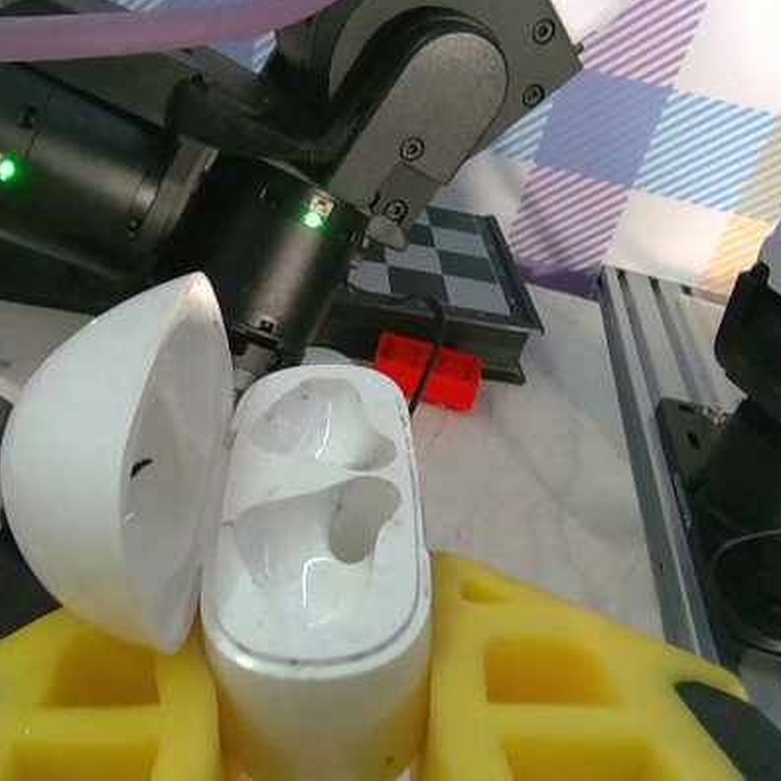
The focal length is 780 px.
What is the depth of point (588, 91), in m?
0.642
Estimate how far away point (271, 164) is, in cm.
22.0
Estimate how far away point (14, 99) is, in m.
0.188
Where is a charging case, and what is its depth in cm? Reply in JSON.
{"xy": [162, 503], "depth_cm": 6.9}
